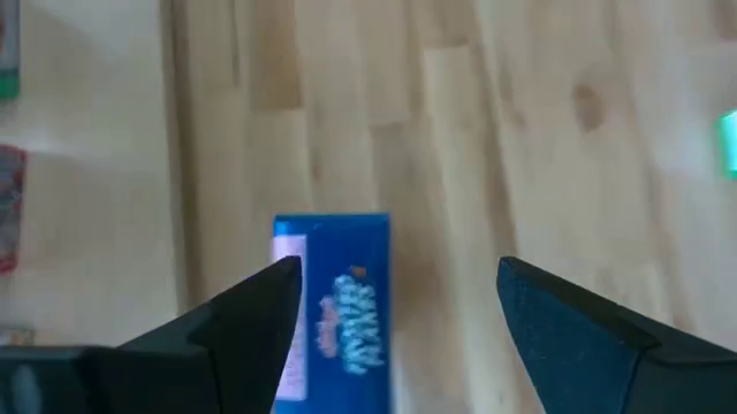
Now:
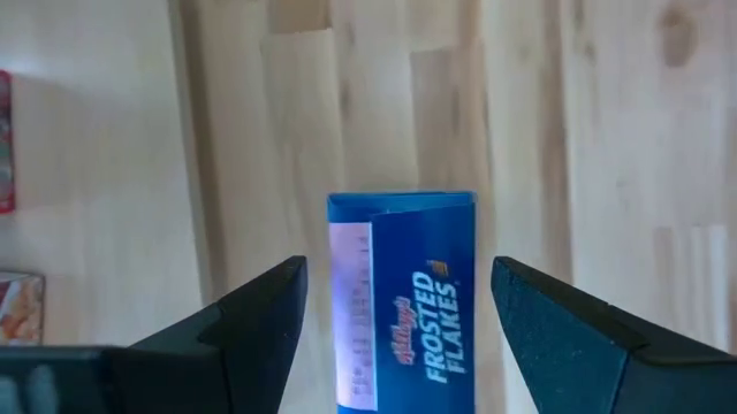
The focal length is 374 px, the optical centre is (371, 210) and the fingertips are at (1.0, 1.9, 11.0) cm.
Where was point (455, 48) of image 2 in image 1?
[407, 122]
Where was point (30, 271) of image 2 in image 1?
[21, 327]
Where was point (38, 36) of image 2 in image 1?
[52, 118]
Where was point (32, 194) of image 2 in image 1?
[32, 255]
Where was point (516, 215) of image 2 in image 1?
[471, 261]
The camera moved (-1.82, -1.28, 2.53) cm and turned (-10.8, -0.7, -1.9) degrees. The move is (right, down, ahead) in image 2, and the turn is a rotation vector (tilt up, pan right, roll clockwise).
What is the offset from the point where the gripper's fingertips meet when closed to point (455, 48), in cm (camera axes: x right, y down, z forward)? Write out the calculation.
In image 1: (407, 122)
Lens distortion: small
Without the rotation = (407, 122) rotated by (10.8, 0.7, 1.9) degrees = (418, 44)
Parallax in x = 418 - 455 = -37 px
Pixels from centre = 418 - 371 = 47 px
Depth = (focal length * move right - pixels from centre * move ahead) / parallax = (374 * (-1.82) - 47 * 2.53) / (-37) = (-680.68 - 118.91) / (-37) = -799.59 / (-37) = 21.6 cm
Right of the camera = (x - centre x) * depth / focal length = (455 - 371) * 21.6 / 374 = 4.9 cm
Down from the camera = (y - centre y) * depth / focal length = (48 - 210) * 21.6 / 374 = -9.4 cm
Offset = (right, down, depth) - fingertips = (4.9, -9.4, 21.6) - (1.0, 1.9, 11.0) = (3.9, -11.3, 10.6) cm
Would closing now pinch that exact spot? no
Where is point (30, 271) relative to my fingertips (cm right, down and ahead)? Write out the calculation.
In image 1: (21, 327)
Lens distortion: small
Without the rotation = (21, 327) rotated by (10.8, 0.7, 1.9) degrees = (40, 241)
Parallax in y = 241 - 271 = -30 px
Pixels from centre = 241 - 210 = 31 px
Depth = (focal length * move down - pixels from centre * move ahead) / parallax = (374 * (-1.28) - 31 * 2.53) / (-30) = (-478.72 - 78.43) / (-30) = -557.15 / (-30) = 18.6 cm
Right of the camera: about -17.2 cm
Down from the camera: about 3.1 cm
Offset = (right, down, depth) - fingertips = (-17.2, 3.1, 18.6) - (1.0, 1.9, 11.0) = (-18.2, 1.2, 7.6) cm
Would closing now pinch that exact spot? no
